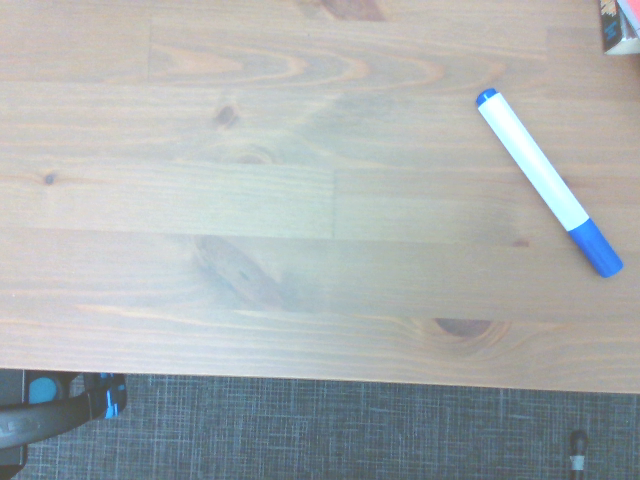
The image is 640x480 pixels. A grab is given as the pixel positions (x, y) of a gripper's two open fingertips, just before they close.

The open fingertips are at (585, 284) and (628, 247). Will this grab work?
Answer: No

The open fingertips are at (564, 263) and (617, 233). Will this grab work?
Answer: No

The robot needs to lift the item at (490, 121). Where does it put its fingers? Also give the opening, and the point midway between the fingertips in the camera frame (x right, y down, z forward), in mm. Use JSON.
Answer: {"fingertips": [[518, 201], [569, 166]], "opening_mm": 37, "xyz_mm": [134, -31, 367]}

